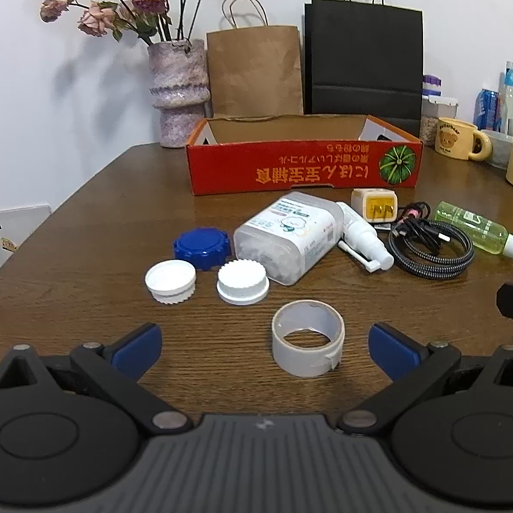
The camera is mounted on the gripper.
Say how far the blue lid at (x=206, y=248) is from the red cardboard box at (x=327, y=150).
roughly 22.0 cm
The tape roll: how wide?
About 4.2 cm, judging by the image.
